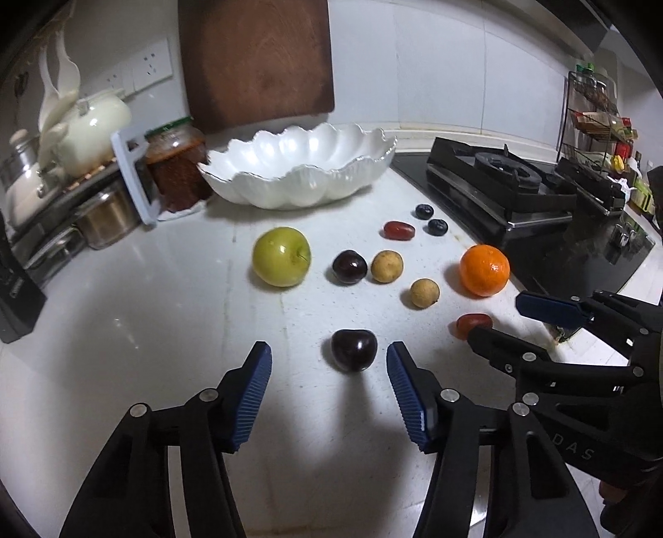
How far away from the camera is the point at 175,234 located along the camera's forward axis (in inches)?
11.86

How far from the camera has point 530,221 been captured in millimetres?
247

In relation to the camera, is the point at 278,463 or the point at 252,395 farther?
the point at 278,463

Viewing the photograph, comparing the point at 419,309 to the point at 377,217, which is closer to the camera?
the point at 419,309

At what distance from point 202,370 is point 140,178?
32.0 centimetres

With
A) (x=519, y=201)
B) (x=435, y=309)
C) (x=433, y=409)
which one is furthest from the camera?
(x=519, y=201)

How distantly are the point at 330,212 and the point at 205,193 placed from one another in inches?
8.22

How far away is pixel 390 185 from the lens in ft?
1.133

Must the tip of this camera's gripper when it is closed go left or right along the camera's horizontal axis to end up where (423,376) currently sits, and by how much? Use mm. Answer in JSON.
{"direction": "right", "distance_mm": 36}

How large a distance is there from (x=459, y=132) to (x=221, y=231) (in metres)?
0.579

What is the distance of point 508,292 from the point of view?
18.6cm

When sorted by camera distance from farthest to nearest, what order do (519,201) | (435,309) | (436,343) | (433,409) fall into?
(519,201)
(435,309)
(436,343)
(433,409)

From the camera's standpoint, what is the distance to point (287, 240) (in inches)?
7.44

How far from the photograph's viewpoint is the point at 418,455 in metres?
0.110

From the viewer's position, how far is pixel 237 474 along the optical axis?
10.7cm

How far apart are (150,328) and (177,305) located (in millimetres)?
36

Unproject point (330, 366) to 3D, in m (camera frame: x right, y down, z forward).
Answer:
(0.001, 0.055, 0.158)

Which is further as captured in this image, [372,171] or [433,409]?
[372,171]

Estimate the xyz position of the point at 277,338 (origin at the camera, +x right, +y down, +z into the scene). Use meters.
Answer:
(-0.037, 0.041, 0.176)

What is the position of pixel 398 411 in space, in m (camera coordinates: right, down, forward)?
(0.041, 0.076, 0.132)

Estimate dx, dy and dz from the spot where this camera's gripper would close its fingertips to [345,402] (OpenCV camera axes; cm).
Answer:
(1.0, 3.7, 0.9)

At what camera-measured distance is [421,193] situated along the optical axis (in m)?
0.324

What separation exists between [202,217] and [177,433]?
1.082 ft

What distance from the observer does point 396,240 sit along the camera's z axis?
0.248 meters

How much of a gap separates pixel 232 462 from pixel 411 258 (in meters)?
0.216

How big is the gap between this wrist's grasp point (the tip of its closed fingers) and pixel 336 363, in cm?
3.5

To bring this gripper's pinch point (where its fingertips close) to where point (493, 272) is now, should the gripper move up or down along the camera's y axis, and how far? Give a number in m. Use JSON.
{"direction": "up", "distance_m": 0.041}
